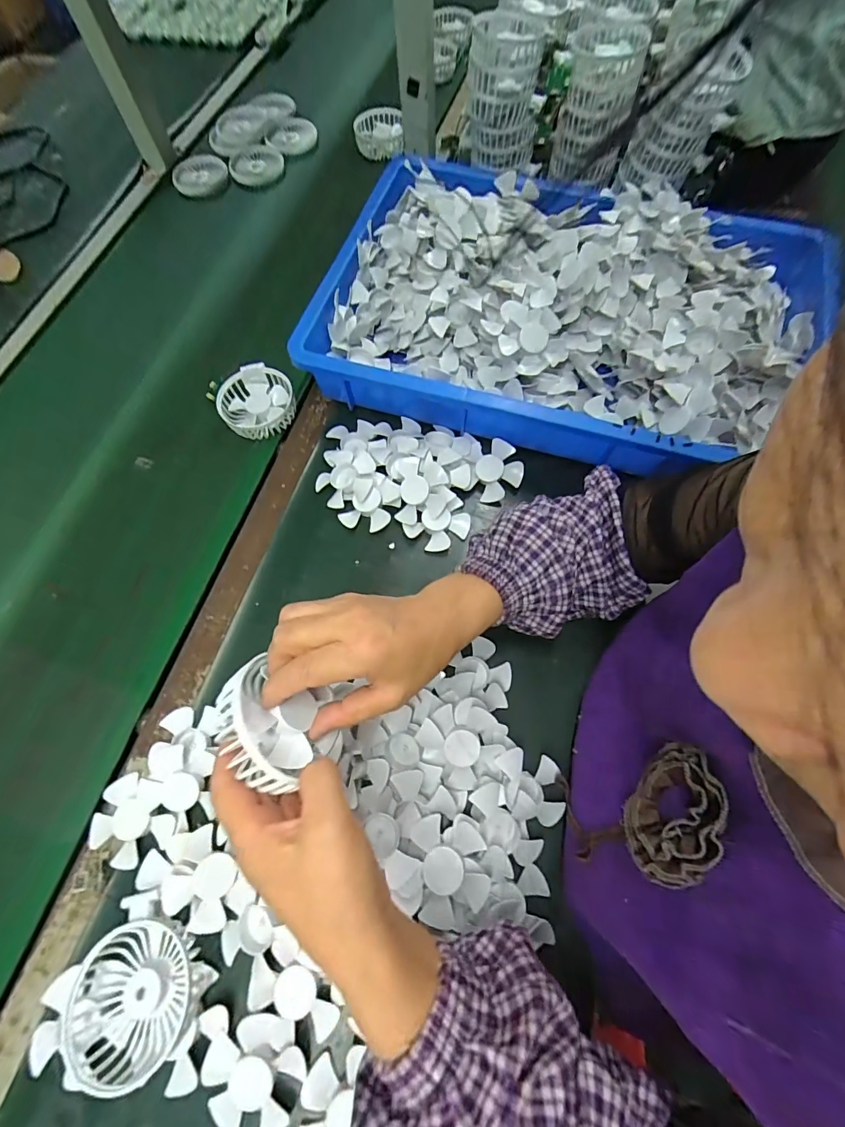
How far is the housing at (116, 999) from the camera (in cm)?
32.8
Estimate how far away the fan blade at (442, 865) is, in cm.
34.7
